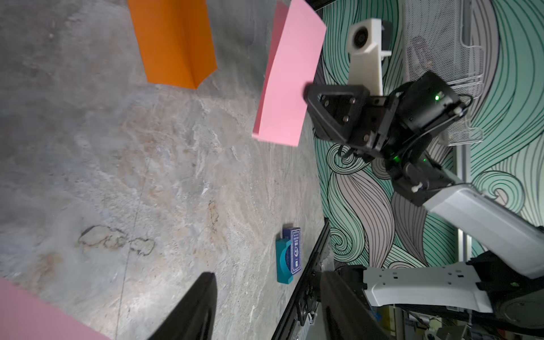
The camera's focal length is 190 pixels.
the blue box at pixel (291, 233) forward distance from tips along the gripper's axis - 0.252 m
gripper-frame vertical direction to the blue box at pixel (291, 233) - down
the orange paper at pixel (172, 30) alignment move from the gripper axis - 0.108 m to the left, 0.126 m up
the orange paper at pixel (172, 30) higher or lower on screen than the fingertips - higher
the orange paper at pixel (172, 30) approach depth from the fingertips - 0.199 m
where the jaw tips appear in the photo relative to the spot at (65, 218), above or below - below
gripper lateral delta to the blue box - 0.051 m to the right
